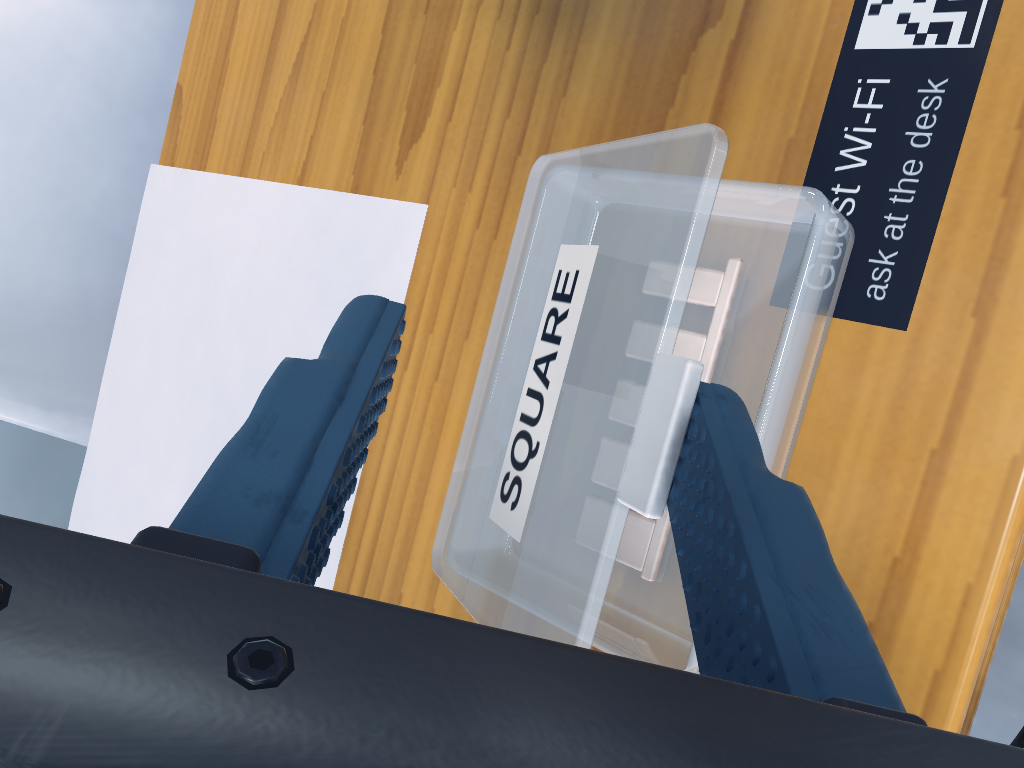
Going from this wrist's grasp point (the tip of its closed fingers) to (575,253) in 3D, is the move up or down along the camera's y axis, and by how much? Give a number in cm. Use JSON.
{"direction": "up", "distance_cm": 3.1}

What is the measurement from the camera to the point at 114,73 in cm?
62.7

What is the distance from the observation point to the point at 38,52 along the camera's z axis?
1.934ft

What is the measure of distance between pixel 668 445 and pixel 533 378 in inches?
2.16

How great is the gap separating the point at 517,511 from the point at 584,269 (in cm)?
5.8

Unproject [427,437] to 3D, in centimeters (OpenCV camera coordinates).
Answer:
(-3.0, 1.9, 27.3)

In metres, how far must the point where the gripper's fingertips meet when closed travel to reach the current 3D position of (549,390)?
0.03

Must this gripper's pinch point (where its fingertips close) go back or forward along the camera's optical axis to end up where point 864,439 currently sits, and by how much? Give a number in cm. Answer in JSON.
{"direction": "forward", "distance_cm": 3.6}

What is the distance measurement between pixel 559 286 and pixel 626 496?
60 millimetres

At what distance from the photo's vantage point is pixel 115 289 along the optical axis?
0.69 metres

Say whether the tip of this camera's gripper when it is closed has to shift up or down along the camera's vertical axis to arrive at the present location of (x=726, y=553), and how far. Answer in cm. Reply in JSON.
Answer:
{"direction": "down", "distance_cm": 2.4}

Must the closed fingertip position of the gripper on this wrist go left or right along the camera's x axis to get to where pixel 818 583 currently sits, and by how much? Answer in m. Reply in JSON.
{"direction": "right", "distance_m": 0.035}

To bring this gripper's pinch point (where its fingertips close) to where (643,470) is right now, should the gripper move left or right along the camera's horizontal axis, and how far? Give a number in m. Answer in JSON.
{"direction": "right", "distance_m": 0.019}

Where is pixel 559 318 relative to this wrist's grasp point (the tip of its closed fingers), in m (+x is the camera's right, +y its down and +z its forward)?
(0.006, -0.016, 0.031)

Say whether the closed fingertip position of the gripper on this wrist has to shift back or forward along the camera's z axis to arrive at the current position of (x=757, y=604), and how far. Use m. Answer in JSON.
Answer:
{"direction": "back", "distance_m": 0.053}

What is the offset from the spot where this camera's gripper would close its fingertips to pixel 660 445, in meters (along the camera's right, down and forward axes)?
(0.022, 0.011, -0.011)

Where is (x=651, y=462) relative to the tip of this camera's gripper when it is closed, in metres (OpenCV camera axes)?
(0.020, 0.014, -0.009)

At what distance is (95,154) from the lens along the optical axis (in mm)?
648

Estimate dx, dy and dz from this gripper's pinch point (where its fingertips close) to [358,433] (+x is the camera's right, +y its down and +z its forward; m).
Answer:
(-0.027, 0.007, -0.040)

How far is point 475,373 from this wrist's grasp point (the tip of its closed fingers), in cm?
11.2
